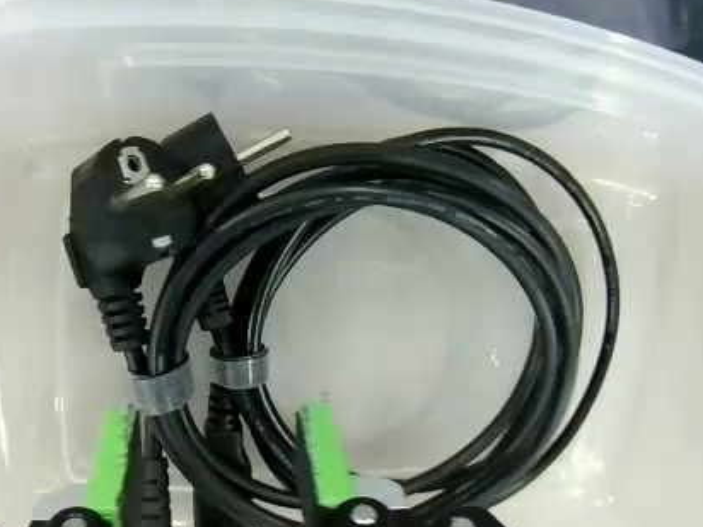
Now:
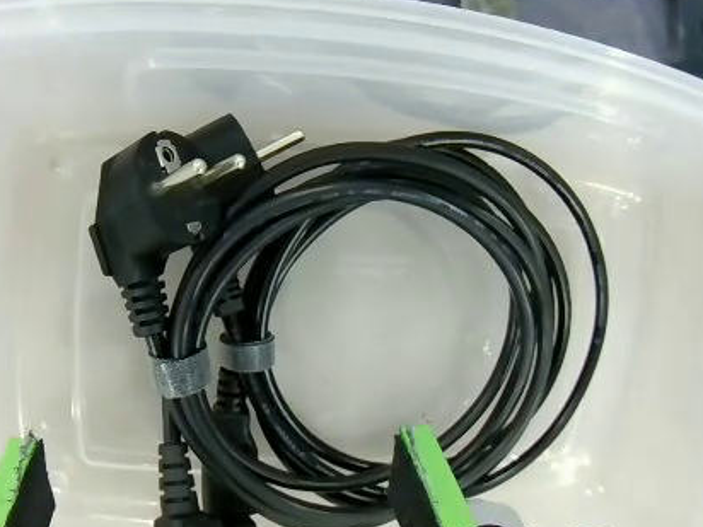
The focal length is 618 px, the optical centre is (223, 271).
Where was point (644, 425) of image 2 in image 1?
[656, 433]
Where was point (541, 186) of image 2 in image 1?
[551, 185]
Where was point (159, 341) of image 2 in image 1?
[137, 357]
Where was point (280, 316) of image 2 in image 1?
[275, 325]
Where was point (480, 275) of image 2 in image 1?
[487, 279]
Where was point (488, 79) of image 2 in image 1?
[498, 73]
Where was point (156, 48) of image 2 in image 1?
[130, 44]
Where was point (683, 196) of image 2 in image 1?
[699, 195]
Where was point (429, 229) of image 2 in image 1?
[432, 231]
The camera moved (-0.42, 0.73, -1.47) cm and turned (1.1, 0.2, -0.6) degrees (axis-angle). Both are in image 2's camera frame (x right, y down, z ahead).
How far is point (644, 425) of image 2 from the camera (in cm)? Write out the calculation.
In image 1: (656, 433)
Lens distortion: too large to triangulate
Depth by eye ~ 24.7 cm
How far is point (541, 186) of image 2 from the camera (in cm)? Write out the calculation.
In image 1: (551, 185)
Lens distortion: too large to triangulate
Depth by eye ~ 24.2 cm
